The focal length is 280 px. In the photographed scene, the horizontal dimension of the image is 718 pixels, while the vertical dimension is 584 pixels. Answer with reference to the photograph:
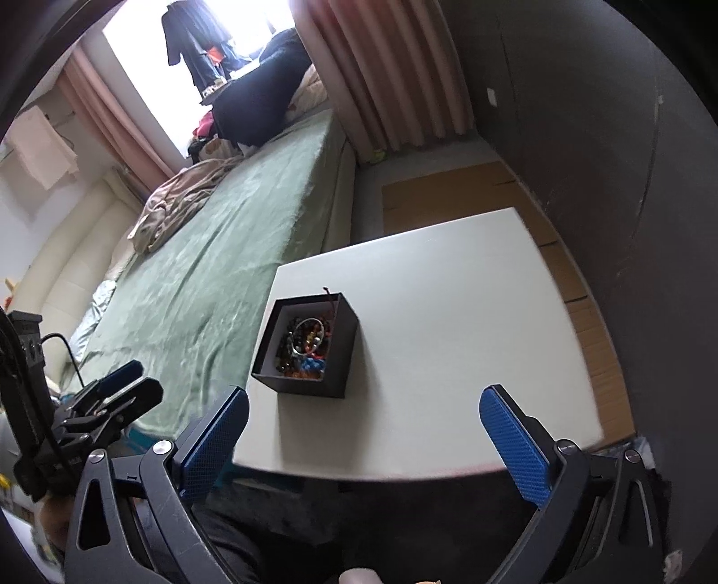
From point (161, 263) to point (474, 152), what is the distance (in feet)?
5.542

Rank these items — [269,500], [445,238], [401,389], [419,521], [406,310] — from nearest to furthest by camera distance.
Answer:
1. [401,389]
2. [406,310]
3. [445,238]
4. [419,521]
5. [269,500]

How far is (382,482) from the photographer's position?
241 mm

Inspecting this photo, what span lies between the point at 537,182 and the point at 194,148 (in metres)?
2.248

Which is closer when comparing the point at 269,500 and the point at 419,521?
the point at 419,521

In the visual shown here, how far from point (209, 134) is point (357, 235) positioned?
1.581m

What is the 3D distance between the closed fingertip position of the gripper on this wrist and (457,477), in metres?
0.176

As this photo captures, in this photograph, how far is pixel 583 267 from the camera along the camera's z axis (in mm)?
684

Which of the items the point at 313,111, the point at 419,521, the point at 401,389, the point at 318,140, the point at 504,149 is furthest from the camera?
the point at 313,111

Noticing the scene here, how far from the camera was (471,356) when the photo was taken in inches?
11.17

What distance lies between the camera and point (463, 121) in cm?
133.3

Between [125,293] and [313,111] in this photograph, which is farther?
[313,111]

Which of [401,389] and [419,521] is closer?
[401,389]

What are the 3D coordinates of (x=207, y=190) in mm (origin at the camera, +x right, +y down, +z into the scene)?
(-808, -619, 1195)

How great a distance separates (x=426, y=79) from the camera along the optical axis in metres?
1.126

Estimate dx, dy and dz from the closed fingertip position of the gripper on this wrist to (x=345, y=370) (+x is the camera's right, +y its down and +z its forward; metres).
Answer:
(-0.020, 0.037, 0.197)

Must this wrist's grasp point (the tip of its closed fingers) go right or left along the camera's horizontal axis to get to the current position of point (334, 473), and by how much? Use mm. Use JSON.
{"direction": "left", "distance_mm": 30}

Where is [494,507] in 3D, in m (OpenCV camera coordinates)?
(0.310, 0.462, 0.470)

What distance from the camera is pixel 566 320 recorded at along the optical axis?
0.252 m

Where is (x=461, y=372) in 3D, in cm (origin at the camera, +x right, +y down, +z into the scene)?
(10.7, 6.7, 27.8)

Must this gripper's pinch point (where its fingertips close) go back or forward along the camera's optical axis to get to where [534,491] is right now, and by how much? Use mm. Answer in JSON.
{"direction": "back", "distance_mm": 72}

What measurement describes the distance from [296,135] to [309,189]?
0.686 meters

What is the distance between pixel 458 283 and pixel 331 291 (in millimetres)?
190

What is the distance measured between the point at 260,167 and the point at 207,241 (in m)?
0.532

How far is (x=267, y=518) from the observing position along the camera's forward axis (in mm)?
616

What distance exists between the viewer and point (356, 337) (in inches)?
14.13

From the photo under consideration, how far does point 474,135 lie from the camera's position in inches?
56.71
